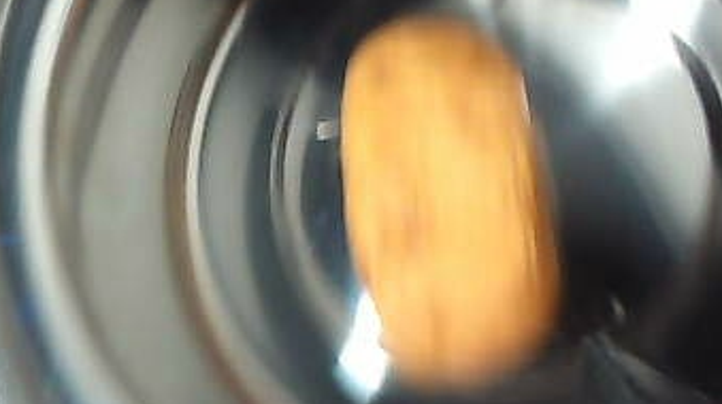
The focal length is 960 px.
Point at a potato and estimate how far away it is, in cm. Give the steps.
Position in the image: (446, 192)
Edges: (415, 18), (477, 385)
Apparent size = √((477 − 415)² + (385 − 18)²) = 372 px
Real size ≈ 9.7 cm
Depth = focal length × real size ÷ apparent size = 960 × 9.7 ÷ 372 = 25.0 cm
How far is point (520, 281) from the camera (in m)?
0.230
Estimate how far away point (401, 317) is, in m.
0.234
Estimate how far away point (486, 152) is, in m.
0.234
